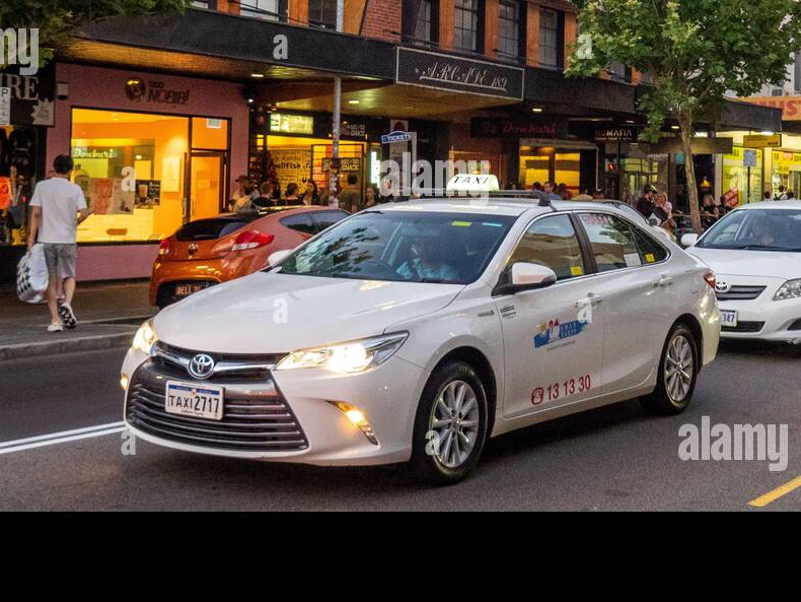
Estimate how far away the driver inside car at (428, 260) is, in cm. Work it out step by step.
Endpoints: (395, 272), (455, 272)
Physical size ≈ 35.0 cm
Size in the image = 455 - 395 = 60 px
Focal length ≈ 1160 px
Distance = focal length * physical size / size in the image = 1160 * 35.0 / 60 = 676.7 cm
